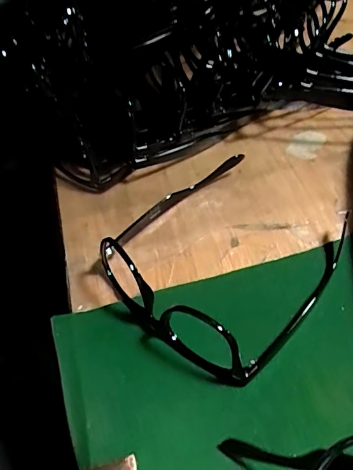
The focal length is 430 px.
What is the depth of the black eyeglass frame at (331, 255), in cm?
32.8
